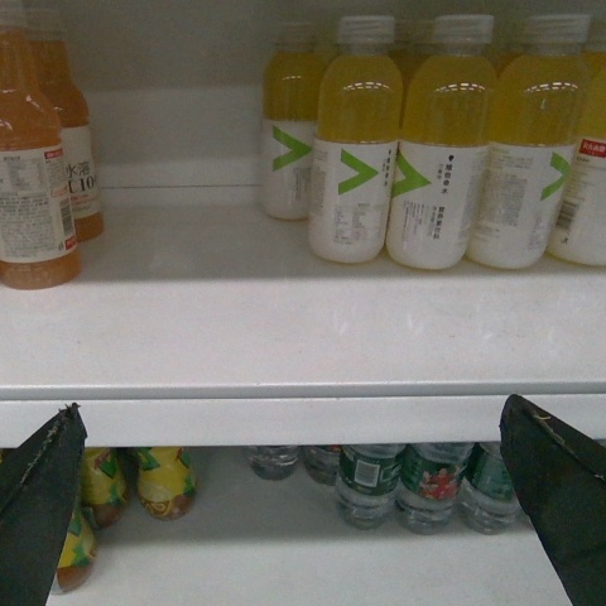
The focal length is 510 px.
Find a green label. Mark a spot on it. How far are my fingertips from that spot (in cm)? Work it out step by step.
Where the fingertips would meet: at (287, 430), depth ≈ 10.0 cm
Green label: at (371, 476), depth ≈ 50.2 cm
Forward = object depth - fingertip depth = 50.2 - 10.0 = 40.2 cm
Right of the fingertips ≈ 11.8 cm
Down from the fingertips ≈ 13.7 cm
Distance = √(forward² + right² + down²) = √(40.2² + 11.8² + 13.7²) = 44.1 cm
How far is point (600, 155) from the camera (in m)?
0.380
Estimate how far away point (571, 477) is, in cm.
8.1
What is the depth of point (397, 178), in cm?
39.7
